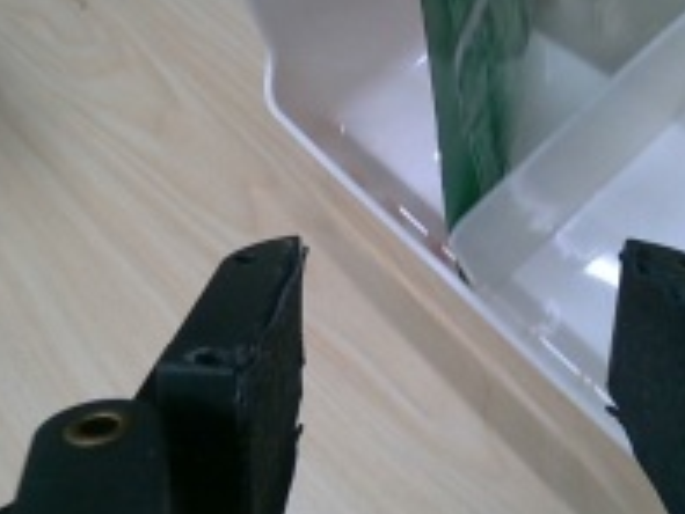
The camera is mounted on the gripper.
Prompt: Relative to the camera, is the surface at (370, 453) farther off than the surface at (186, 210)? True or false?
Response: false

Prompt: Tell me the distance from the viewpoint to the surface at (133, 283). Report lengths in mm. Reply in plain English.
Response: The depth is 338 mm.

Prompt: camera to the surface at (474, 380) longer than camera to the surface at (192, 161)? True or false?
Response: false

